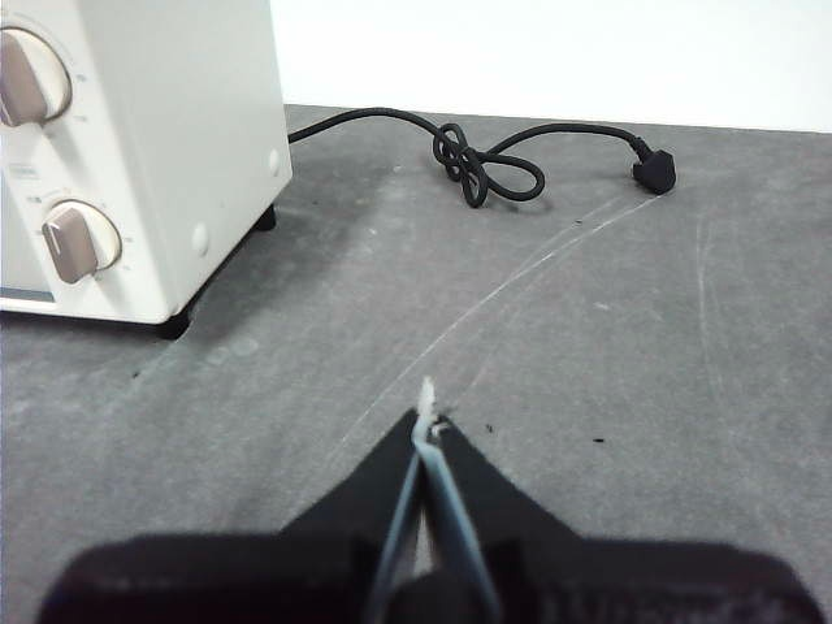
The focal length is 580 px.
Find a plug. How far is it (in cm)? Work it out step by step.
Pixel: (654, 172)
Edge pixels: (646, 157), (669, 189)
Size in pixels = sqrt((669 - 646)^2 + (189 - 157)^2) = 39 px
Actual size ≈ 3.4 cm
Distance from the camera = focal length * actual size / size in pixels = 580 * 3.4 / 39 = 50.6 cm
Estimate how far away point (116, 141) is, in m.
0.26
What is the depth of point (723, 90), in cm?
66.2
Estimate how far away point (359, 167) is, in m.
0.58
